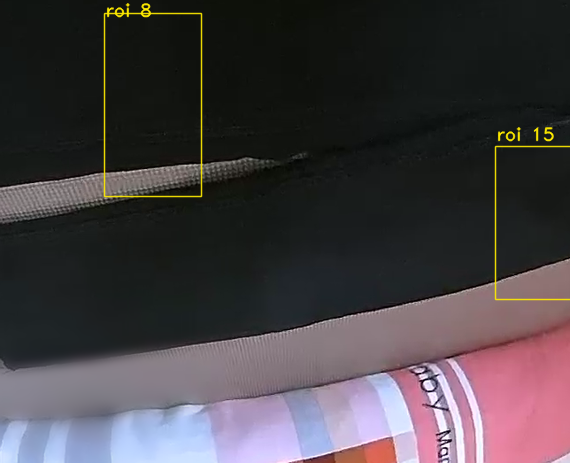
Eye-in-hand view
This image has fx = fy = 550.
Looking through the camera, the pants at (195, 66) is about 244 mm away.
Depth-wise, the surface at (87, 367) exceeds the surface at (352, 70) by 203 mm.
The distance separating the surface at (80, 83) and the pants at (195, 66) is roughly 56 mm.
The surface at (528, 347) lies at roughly 569 mm from the camera.
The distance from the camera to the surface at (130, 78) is 242 mm.
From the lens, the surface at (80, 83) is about 239 mm away.
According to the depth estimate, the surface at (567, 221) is 406 mm from the camera.
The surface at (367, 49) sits 254 mm from the camera.
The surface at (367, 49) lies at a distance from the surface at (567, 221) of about 259 mm.
